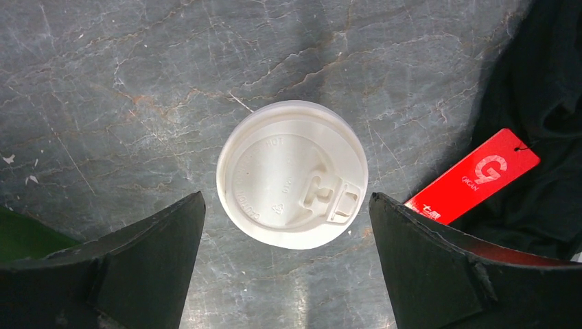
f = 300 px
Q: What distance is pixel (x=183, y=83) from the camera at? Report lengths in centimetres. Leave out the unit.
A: 25.6
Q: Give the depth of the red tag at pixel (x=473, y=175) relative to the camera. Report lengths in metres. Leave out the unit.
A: 0.278
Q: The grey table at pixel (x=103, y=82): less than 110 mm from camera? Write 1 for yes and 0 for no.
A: 0
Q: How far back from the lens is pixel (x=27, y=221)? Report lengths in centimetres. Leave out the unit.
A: 28.4
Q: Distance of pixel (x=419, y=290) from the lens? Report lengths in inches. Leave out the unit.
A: 3.7
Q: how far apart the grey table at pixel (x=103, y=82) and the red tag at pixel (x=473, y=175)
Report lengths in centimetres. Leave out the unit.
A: 34.3
